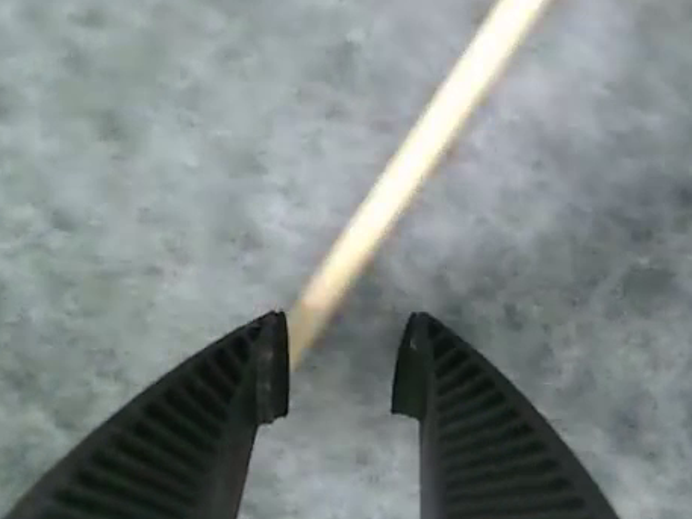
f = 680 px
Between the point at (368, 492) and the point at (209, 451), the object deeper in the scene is the point at (368, 492).
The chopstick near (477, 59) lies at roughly 4.2 in from the camera.
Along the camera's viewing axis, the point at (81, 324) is 4.9 in out.
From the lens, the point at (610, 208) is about 4.6 in away.
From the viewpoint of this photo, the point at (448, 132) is 4.4 in away.
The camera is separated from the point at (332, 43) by 4.2 in.
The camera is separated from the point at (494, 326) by 4.9 in.
